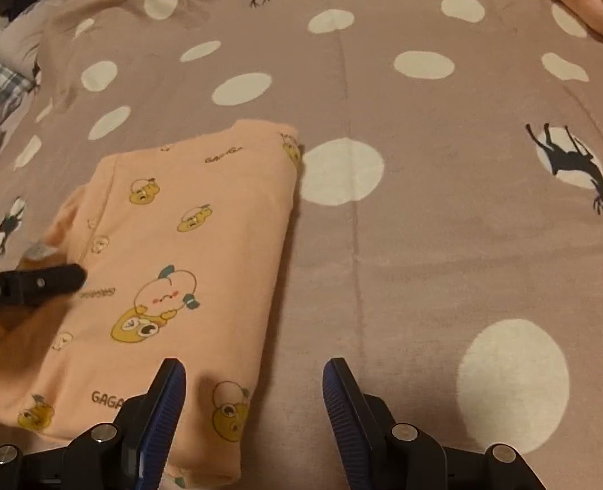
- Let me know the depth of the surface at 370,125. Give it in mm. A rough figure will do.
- 272 millimeters
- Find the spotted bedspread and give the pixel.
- 428,228
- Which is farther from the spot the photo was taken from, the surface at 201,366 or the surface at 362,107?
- The surface at 362,107
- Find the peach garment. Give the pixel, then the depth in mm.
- 174,251, 186 millimeters
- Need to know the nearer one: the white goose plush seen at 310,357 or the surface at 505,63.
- This image doesn't seem to have a white goose plush in it.
